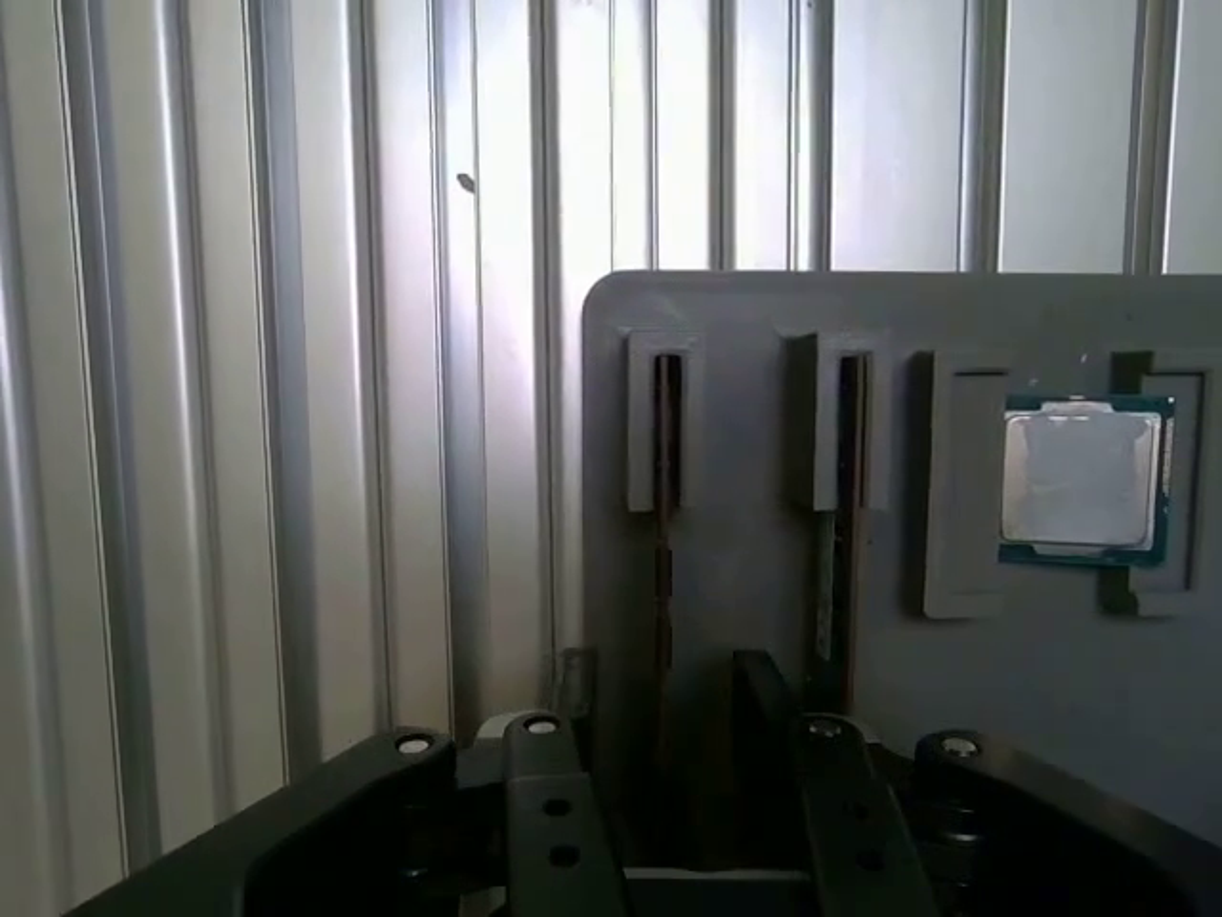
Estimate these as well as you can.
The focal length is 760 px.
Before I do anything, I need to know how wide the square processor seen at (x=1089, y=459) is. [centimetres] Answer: about 3.4 cm
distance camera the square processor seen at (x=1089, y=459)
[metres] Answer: about 0.161 m
